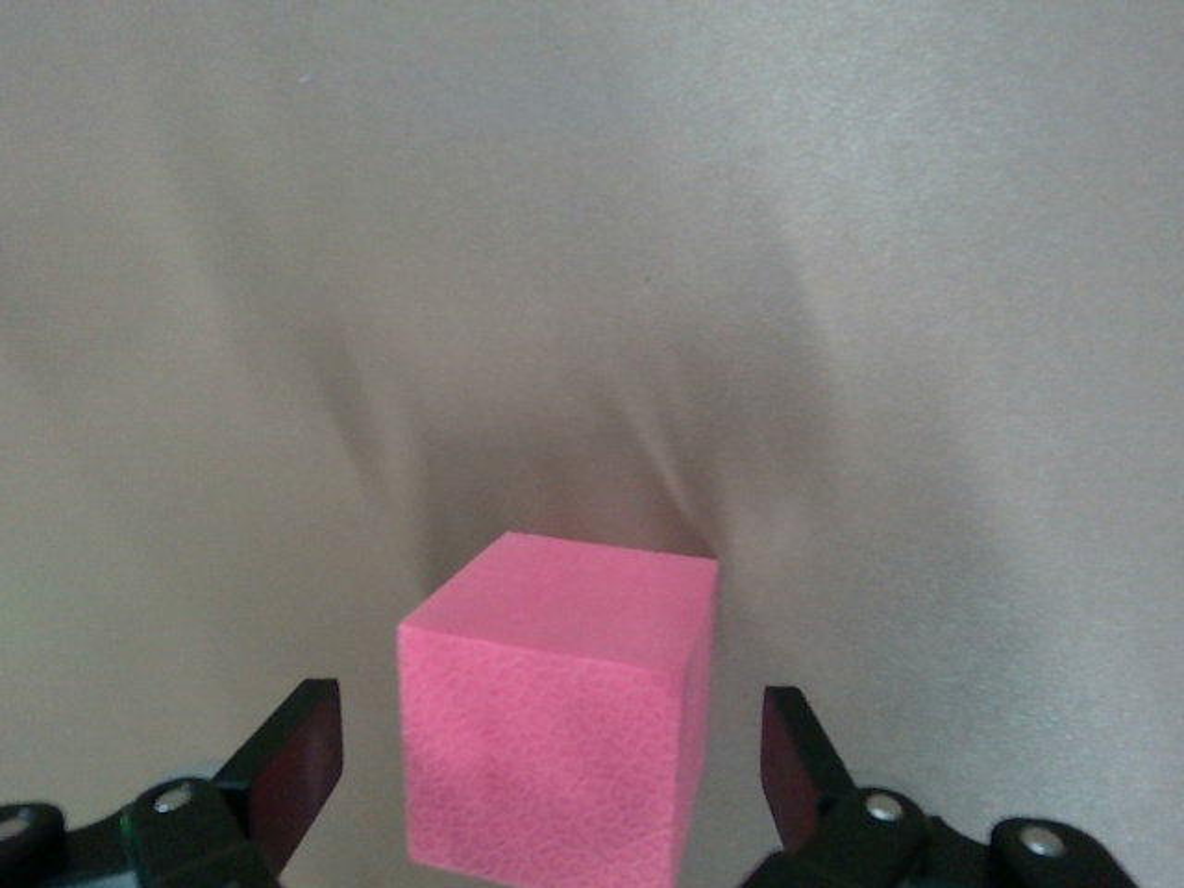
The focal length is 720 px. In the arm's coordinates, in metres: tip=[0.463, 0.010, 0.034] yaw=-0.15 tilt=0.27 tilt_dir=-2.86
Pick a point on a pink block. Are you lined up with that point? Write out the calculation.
Pink block: pixel (557, 661)
Spot straight below the gripper: (552, 723)
Offset right in the picture ≈ 0.006 m
Offset up in the picture ≈ 0.024 m
Picture right, in the arm's axes = (cos(yaw), sin(yaw)) = (cos(-0.15), sin(-0.15)) = (0.989, -0.149)
Picture up, in the arm's axes = (-sin(yaw), cos(yaw)) = (0.149, 0.989)
Move = offset right · picture right + offset up · picture up = 0.006 · (0.989, -0.149) + 0.024 · (0.149, 0.989) = (0.010, 0.023) m
Goal = tip + move = (0.463, 0.010) + (0.010, 0.023) = (0.473, 0.033) m
Length of the move = √(0.010² + 0.023²) = 0.025 m
Lined up (within 0.02 m)? 0.025 ≥ 0.02, so no
